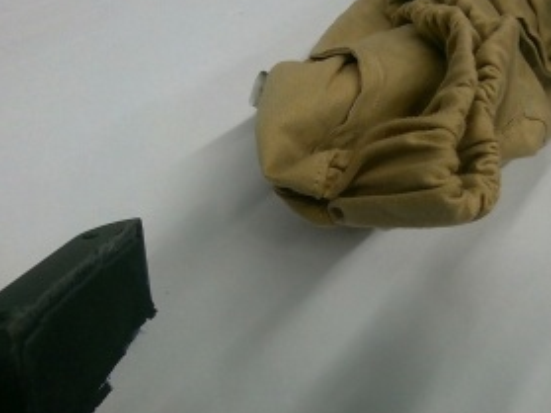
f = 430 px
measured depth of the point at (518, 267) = 15 centimeters
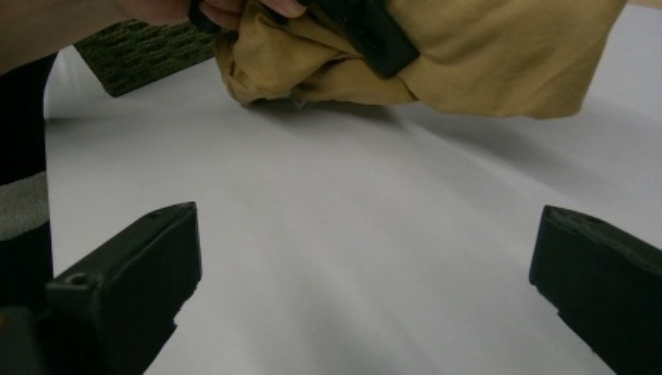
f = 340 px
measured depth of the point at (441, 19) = 16 centimeters
